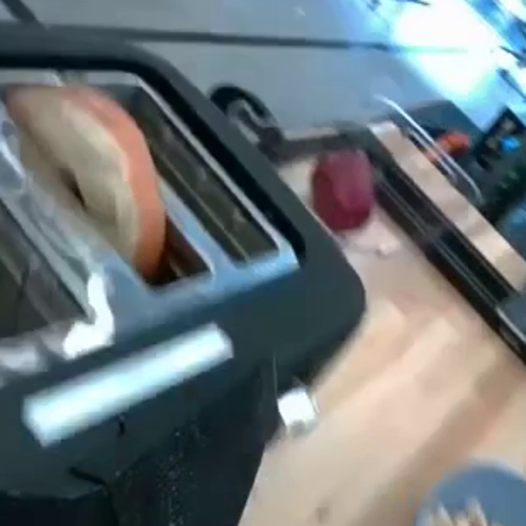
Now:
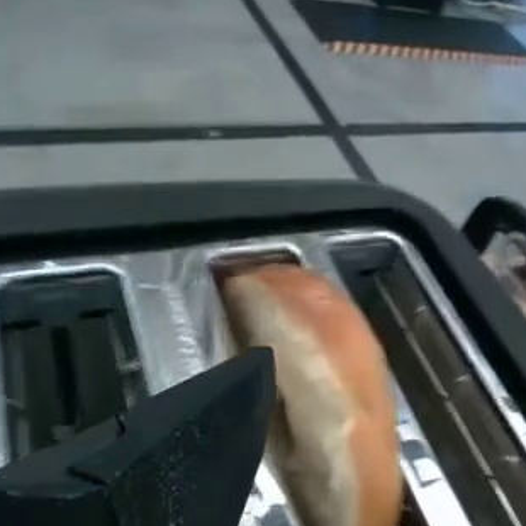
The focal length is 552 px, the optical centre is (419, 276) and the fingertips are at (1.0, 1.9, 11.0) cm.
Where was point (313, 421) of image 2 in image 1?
[98, 172]
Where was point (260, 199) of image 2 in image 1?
[26, 41]
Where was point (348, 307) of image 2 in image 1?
[116, 111]
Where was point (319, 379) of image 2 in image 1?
[102, 147]
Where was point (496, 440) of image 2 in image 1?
[228, 208]
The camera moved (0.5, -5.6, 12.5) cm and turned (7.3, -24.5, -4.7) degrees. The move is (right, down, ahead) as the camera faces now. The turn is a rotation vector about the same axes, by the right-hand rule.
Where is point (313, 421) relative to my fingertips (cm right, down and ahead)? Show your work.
In image 1: (98, 172)
Lens distortion: small
Corrected for the turn = (98, 172) rotated by (-7.3, 24.5, 4.7) degrees = (372, 240)
Shift in y = 240 − 421 = -181 px
Pixels from centre = 240 − 276 = -36 px
Depth = (focal length × move down − pixels from centre × move ahead) / shift = (552 × (-5.6) − (-36) × 12.5) / (-181) = (-3091.2 − (-450)) / (-181) = -2641.2 / (-181) = 14.6 cm
Right of the camera = (x − centre x) × depth / focal length = (313 − 419) × 14.6 / 552 = -2.8 cm
Down from the camera = (y − centre y) × depth / focal length = (421 − 276) × 14.6 / 552 = 3.8 cm
Offset = (right, down, depth) − fingertips = (-2.8, 3.8, 14.6) − (1.0, 1.9, 11.0) = (-3.8, 1.9, 3.6) cm
Between the fingers? no
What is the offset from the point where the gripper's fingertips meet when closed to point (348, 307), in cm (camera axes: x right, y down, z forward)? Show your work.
In image 1: (116, 111)
Lens distortion: small
Corrected for the turn = (116, 111) rotated by (-7.3, 24.5, 4.7) degrees = (391, 189)
Shift in y = 189 − 307 = -118 px
Pixels from centre = 189 − 276 = -87 px
Depth = (focal length × move down − pixels from centre × move ahead) / shift = (552 × (-5.6) − (-87) × 12.5) / (-118) = (-3091.2 − (-1087.5)) / (-118) = -2003.7 / (-118) = 17.0 cm
Right of the camera = (x − centre x) × depth / focal length = (348 − 419) × 17.0 / 552 = -2.2 cm
Down from the camera = (y − centre y) × depth / focal length = (307 − 276) × 17.0 / 552 = 1.0 cm
Offset = (right, down, depth) − fingertips = (-2.2, 1.0, 17.0) − (1.0, 1.9, 11.0) = (-3.2, -0.9, 6.0) cm
Between the fingers? no
